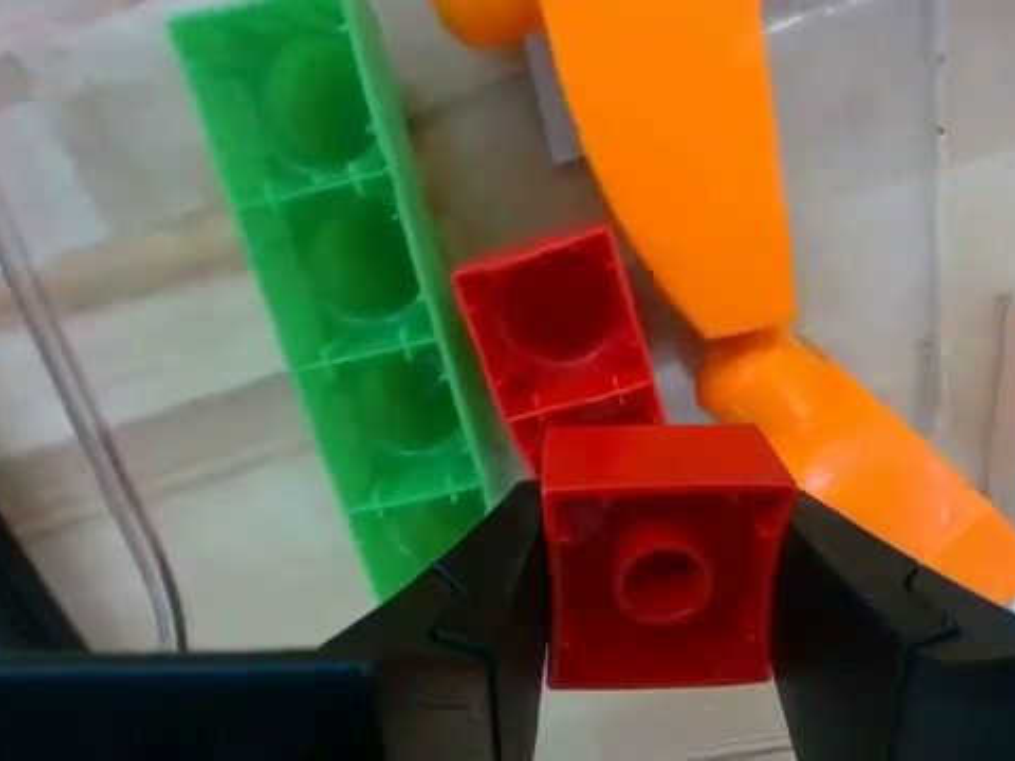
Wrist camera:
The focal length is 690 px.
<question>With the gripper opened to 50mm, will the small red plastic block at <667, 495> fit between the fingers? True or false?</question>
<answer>True</answer>
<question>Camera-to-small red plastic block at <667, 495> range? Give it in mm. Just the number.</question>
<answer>82</answer>
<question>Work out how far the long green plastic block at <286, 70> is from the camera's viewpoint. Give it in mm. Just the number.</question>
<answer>124</answer>
